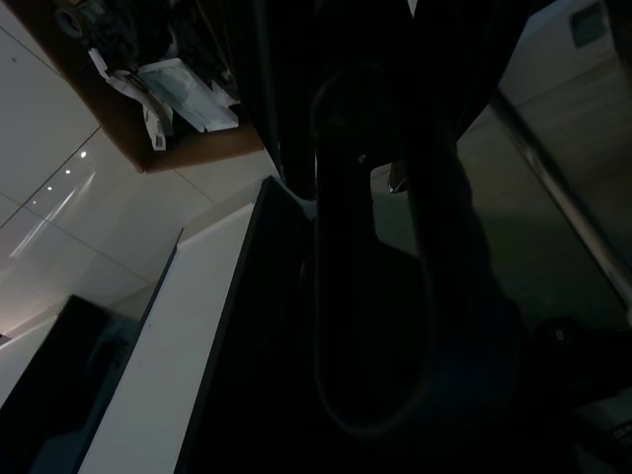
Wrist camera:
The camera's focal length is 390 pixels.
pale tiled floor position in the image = (59,189)
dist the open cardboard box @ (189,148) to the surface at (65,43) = 26 cm
